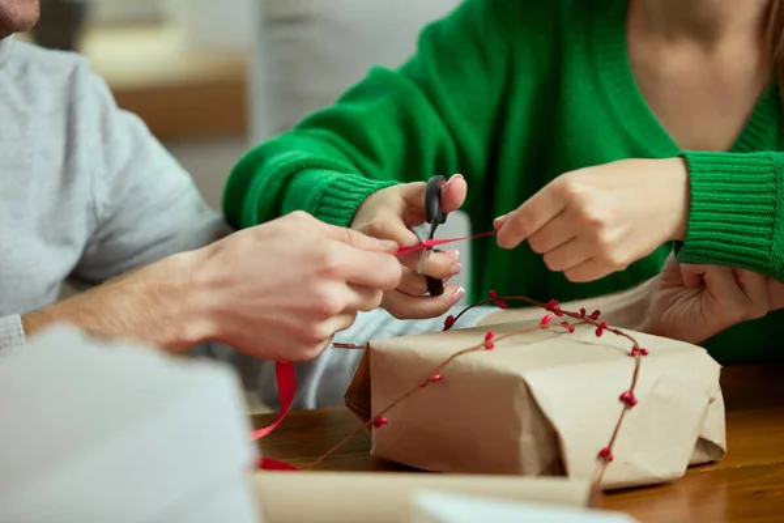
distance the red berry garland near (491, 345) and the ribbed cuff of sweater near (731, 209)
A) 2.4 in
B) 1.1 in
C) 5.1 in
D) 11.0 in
D
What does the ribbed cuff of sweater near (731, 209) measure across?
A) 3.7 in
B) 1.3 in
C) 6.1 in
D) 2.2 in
A
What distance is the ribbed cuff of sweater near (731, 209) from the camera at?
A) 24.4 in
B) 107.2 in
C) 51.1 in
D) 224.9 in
C
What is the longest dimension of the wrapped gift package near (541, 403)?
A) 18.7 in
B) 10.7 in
B
